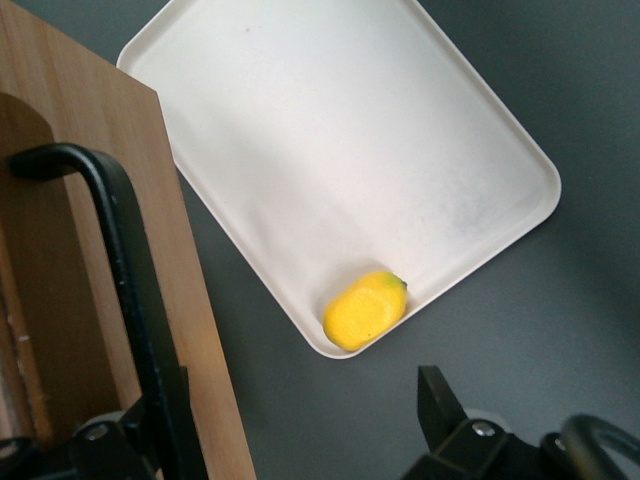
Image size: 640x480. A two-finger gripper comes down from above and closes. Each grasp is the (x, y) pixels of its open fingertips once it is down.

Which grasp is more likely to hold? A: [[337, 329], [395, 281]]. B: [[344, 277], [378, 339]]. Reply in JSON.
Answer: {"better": "B", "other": "too_narrow"}

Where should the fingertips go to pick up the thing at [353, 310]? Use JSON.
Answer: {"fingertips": [[342, 274], [388, 336]]}

